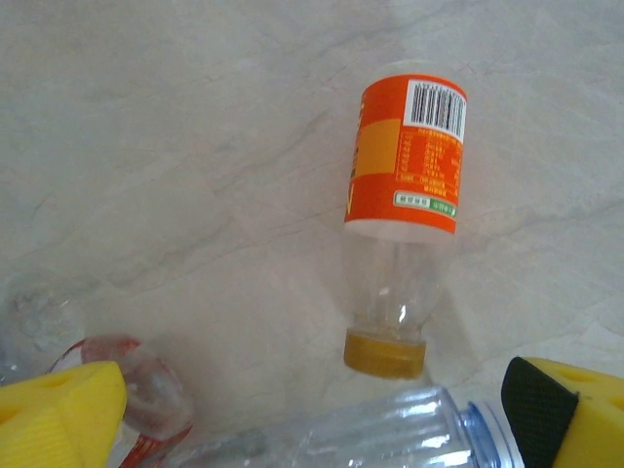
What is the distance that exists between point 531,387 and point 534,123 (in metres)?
0.211

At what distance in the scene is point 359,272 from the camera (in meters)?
0.233

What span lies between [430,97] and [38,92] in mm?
311

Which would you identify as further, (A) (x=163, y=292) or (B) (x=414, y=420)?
(A) (x=163, y=292)

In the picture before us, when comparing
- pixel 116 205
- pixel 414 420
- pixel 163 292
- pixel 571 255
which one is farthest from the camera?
pixel 116 205

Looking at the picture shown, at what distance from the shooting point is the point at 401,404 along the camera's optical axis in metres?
0.182

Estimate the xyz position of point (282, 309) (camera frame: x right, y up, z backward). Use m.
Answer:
(-0.015, -0.045, -0.234)

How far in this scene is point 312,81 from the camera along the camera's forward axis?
0.273 metres

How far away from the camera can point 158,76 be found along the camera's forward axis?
295 mm

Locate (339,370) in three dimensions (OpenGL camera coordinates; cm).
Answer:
(1.9, -7.8, -22.0)

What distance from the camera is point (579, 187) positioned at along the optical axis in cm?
22.5

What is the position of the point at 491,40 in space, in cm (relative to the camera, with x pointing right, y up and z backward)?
(12.6, 13.3, -25.9)

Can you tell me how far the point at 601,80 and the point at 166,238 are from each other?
0.981 ft

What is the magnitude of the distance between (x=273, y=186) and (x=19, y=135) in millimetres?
217

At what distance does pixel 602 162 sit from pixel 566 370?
202 millimetres

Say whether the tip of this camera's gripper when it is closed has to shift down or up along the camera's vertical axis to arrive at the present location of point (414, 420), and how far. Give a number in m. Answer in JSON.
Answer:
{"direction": "down", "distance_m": 0.049}

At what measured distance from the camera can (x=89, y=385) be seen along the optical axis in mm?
80

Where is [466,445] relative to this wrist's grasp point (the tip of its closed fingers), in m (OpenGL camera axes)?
(0.066, -0.053, -0.067)

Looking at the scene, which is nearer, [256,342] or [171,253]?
[256,342]

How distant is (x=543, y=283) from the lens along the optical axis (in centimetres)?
21.5

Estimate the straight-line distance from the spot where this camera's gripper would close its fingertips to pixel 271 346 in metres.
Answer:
0.142

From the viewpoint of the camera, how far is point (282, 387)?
0.223m

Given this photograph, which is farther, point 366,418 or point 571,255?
point 571,255

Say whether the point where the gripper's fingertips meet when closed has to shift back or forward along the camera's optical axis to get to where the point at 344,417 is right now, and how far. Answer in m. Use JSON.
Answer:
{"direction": "forward", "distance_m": 0.093}

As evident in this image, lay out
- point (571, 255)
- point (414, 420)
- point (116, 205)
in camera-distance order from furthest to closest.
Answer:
point (116, 205), point (571, 255), point (414, 420)

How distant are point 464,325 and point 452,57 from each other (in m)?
0.179

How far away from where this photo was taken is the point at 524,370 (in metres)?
0.084
